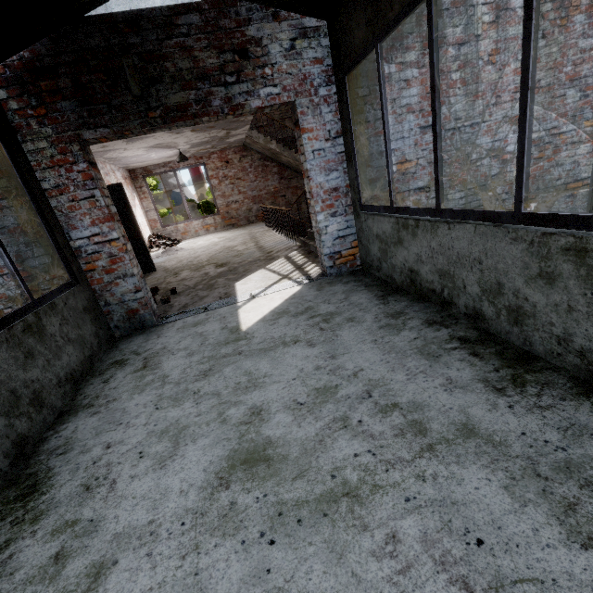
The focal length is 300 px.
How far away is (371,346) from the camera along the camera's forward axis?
2.39 meters

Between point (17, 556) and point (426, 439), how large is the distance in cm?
206

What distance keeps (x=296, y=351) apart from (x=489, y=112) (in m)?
4.26

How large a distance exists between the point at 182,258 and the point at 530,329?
8.25 meters

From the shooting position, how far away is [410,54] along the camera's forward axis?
11.8ft

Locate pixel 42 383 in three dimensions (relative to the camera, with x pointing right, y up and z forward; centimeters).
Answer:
(-205, -70, 239)

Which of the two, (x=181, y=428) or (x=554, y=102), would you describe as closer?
(x=181, y=428)

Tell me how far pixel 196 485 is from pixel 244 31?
414 centimetres

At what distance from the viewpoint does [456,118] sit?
13.0 ft

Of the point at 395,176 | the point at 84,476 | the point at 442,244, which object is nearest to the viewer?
the point at 84,476

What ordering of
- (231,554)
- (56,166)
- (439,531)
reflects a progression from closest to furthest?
1. (439,531)
2. (231,554)
3. (56,166)

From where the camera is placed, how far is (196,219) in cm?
1324

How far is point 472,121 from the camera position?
4.04 m

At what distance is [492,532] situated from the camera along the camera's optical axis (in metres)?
1.10

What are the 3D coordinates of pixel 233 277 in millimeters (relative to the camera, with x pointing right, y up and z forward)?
(-1141, 342, 5332)

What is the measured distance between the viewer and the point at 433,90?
2133 mm

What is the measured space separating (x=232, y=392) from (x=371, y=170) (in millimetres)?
3273

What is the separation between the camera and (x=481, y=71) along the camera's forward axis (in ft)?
12.7

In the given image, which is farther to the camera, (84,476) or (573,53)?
(573,53)

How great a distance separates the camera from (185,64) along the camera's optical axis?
3.12 m

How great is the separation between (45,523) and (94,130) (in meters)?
3.42

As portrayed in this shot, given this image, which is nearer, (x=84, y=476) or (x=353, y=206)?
(x=84, y=476)

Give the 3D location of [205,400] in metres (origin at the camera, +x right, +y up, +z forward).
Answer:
(-0.68, -0.78, 2.21)
